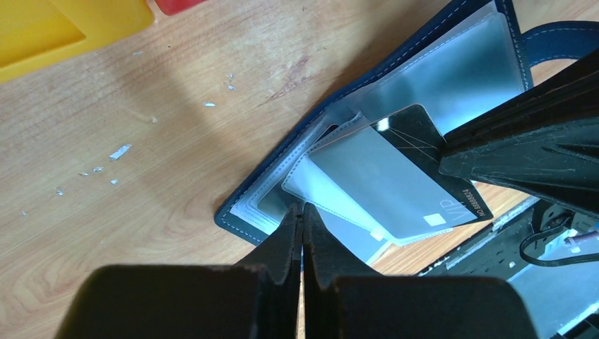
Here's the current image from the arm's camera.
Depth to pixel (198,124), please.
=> 122 mm
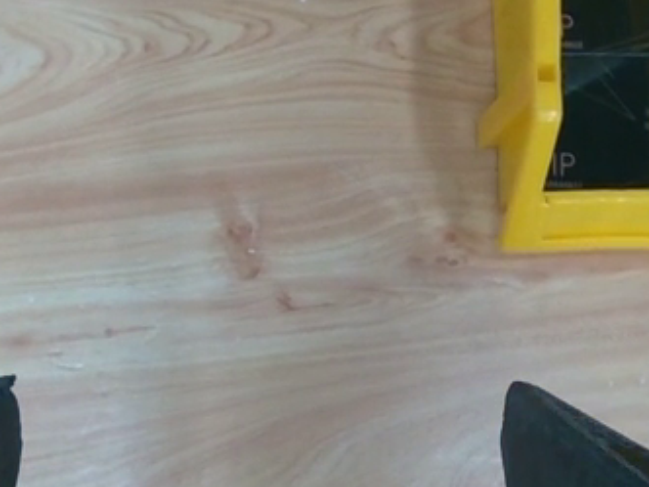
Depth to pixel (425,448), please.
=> 359 mm
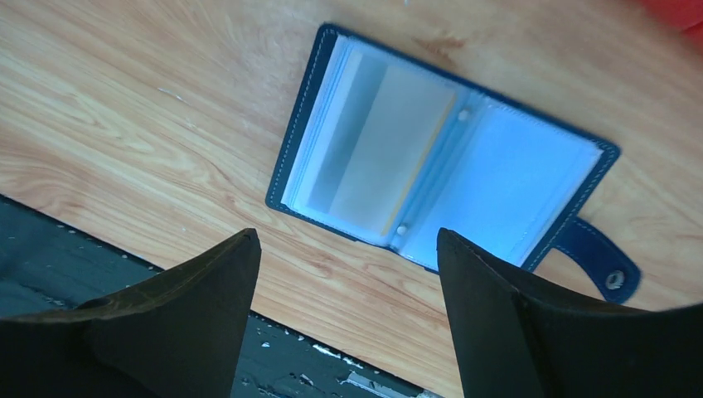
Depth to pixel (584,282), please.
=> 210 mm
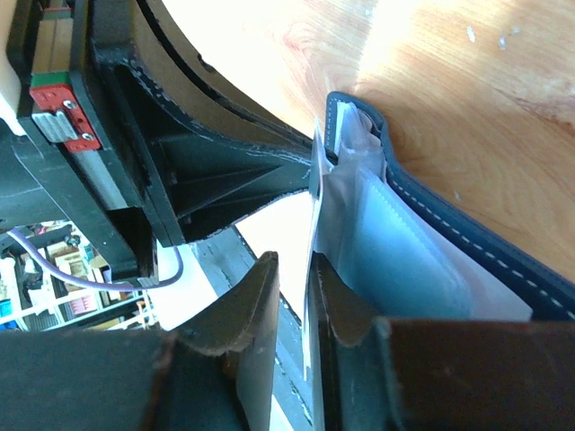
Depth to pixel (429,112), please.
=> 141 mm
